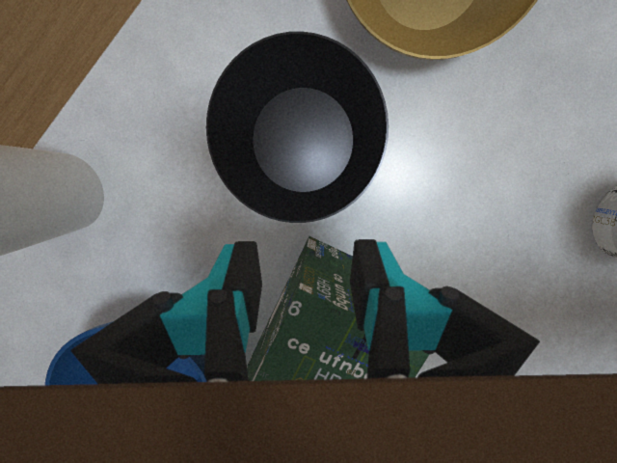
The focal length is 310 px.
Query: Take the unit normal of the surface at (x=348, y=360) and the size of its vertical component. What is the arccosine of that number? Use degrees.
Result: approx. 0°
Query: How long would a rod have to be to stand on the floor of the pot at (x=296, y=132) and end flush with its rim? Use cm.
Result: approx. 6 centimeters
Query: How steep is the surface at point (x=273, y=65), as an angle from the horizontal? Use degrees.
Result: approx. 77°
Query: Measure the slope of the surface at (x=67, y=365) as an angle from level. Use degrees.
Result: approx. 75°
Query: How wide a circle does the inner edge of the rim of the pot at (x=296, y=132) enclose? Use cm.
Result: approx. 11 centimeters
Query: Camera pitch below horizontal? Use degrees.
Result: approx. 78°
